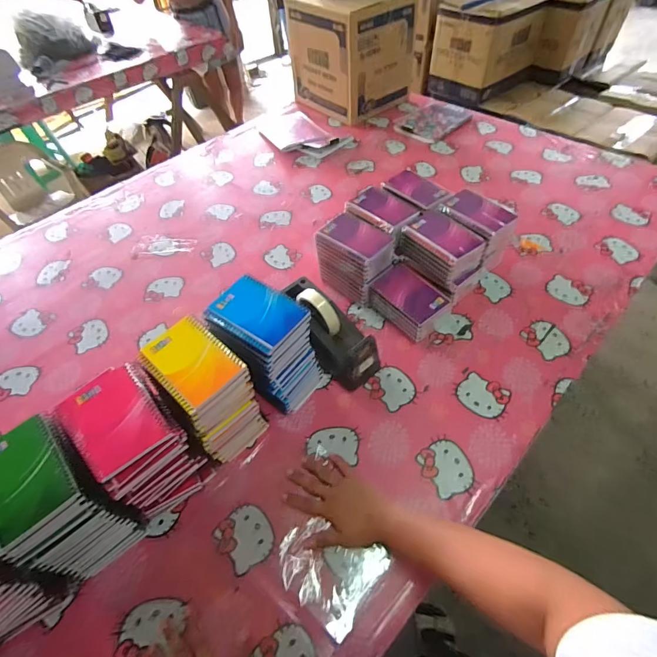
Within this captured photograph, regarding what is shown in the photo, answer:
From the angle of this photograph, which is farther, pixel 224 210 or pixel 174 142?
pixel 174 142

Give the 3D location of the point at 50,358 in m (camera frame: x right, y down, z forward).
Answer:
(-0.536, 0.058, 0.742)

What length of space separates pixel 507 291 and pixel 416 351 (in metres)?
0.25

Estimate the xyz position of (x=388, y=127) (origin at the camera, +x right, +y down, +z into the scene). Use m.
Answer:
(0.190, -0.642, 1.226)

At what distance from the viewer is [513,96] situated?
2049mm

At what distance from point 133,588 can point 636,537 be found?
1468 millimetres

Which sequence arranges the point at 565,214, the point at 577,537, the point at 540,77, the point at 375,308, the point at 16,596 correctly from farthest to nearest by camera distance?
the point at 540,77 > the point at 577,537 > the point at 565,214 > the point at 375,308 > the point at 16,596

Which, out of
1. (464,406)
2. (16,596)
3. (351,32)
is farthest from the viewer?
(351,32)

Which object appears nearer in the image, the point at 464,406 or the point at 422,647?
the point at 464,406

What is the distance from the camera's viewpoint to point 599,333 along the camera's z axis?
0.71m

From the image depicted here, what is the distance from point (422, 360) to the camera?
2.277 feet

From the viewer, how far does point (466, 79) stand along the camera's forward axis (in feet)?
6.40

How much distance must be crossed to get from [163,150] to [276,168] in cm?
150.3

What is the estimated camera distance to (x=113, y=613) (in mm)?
493

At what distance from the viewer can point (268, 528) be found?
542 millimetres

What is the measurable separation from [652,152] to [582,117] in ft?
1.46

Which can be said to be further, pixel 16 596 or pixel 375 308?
pixel 375 308

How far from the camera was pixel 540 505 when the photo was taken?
1326 millimetres

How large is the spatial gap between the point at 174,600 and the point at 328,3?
1421 mm

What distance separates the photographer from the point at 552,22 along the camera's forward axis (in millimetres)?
1890

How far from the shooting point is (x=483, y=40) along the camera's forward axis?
182.1 centimetres

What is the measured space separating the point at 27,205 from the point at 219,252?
2.14 meters

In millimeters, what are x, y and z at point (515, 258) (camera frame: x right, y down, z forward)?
(405, -153, 836)
